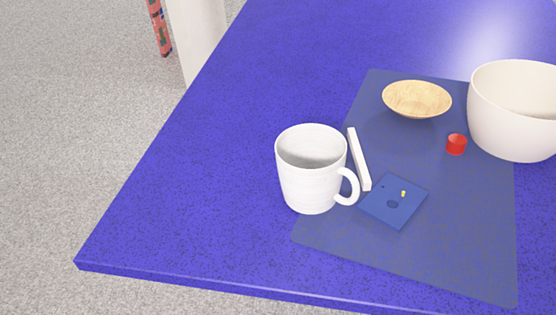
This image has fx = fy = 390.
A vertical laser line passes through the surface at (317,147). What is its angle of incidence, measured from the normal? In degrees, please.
86
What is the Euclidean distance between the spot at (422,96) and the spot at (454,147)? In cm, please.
15.4
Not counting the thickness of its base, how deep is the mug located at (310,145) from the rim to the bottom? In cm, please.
9.4
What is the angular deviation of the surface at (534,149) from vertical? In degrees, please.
16
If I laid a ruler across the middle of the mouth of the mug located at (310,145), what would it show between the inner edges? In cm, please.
9.5
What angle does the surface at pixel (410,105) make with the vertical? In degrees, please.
90
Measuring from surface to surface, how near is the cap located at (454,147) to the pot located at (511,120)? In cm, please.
1.8
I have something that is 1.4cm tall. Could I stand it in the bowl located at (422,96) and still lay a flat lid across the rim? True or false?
true
